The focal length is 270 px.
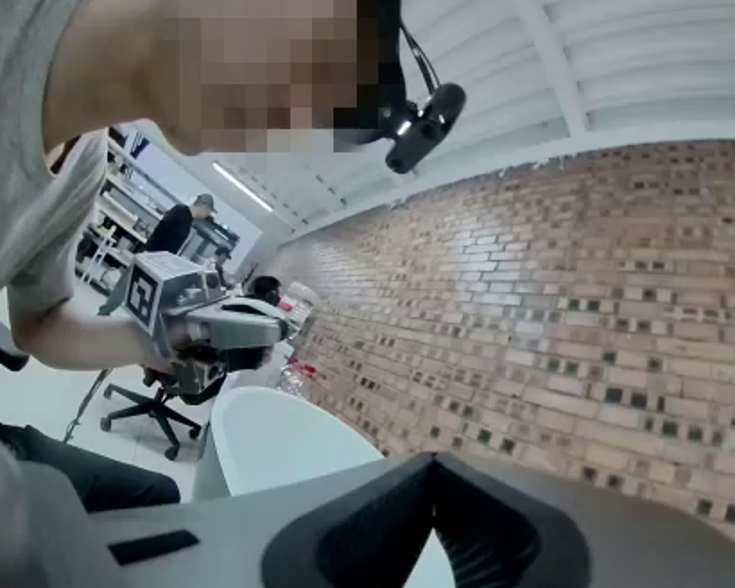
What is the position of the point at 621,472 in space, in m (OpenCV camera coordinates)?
(0.638, 0.466, 0.413)

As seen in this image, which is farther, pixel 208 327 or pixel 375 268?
pixel 375 268

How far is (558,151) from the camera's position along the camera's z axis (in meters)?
1.39

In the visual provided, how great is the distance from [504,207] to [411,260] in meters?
0.69

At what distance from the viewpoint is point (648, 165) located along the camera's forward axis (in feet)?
2.71

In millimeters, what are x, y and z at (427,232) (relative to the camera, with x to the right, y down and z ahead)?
(416, -447, 1873)

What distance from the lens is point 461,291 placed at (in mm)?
1269

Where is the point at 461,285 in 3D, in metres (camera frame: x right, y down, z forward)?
(0.468, -0.045, 1.293)

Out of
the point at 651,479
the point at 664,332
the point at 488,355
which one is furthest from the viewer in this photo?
the point at 488,355

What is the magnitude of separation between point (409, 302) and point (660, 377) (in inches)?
48.32

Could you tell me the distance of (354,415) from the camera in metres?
1.30

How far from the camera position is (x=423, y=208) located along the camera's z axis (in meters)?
2.16

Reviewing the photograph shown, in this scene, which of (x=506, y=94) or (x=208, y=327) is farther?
(x=506, y=94)

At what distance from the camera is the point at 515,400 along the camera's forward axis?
767mm

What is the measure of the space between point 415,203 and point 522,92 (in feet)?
4.17

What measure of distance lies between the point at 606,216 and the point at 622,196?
0.16 metres

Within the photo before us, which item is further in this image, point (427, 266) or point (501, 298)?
point (427, 266)

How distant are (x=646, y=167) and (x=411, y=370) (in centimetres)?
156.1

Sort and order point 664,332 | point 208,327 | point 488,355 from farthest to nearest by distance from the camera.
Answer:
point 488,355, point 664,332, point 208,327

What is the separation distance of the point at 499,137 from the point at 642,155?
130.7cm

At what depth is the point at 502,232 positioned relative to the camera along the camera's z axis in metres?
1.31

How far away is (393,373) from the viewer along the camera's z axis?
1275 millimetres

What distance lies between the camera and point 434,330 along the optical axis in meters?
1.25
